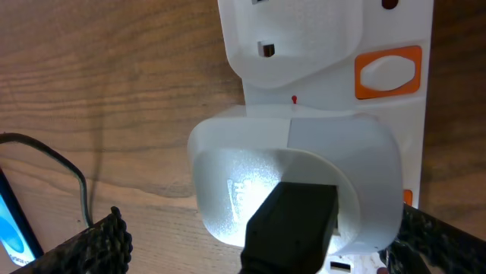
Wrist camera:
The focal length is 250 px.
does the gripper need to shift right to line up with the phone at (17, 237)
no
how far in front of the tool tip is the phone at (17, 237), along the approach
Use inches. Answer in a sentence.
The axial distance from the jaws to the phone at (17, 237) is 5.6 in.
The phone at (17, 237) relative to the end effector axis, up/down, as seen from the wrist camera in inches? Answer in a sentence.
Measured in the wrist cam image, the phone at (17, 237)'s vertical distance from the end effector's aim line is 6.3 in down.
